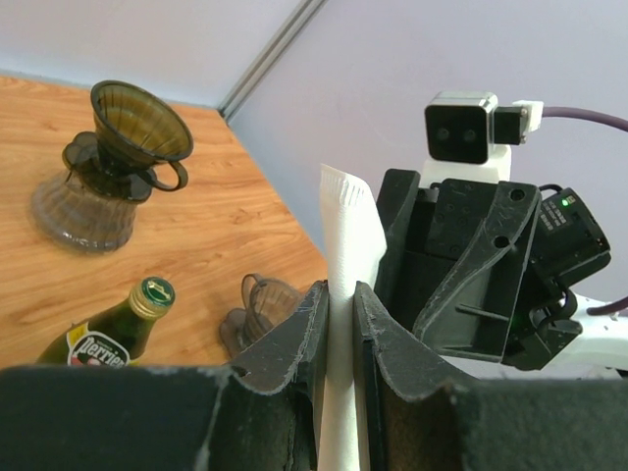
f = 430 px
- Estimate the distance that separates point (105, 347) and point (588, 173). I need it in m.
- 0.729 m
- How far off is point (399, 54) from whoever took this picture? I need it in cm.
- 81.3 cm
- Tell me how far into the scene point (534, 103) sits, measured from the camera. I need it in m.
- 0.253 m
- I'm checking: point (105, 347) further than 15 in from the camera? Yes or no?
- no
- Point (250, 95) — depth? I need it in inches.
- 38.8 in
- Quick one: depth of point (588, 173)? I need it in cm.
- 67.3 cm
